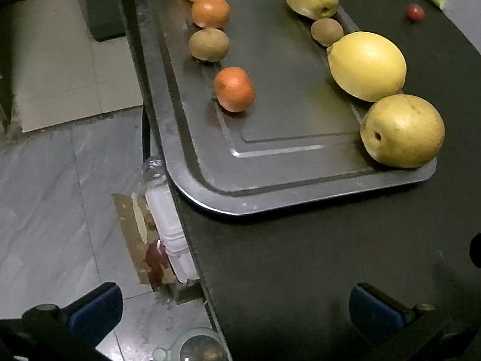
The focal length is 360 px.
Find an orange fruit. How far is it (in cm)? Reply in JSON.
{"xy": [234, 91], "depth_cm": 22.1}
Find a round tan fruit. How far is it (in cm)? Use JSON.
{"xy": [402, 130], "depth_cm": 20.9}
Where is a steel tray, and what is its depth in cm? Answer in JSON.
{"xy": [296, 147], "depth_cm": 24.1}
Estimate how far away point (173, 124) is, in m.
0.21
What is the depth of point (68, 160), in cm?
103.4
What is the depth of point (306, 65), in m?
0.29
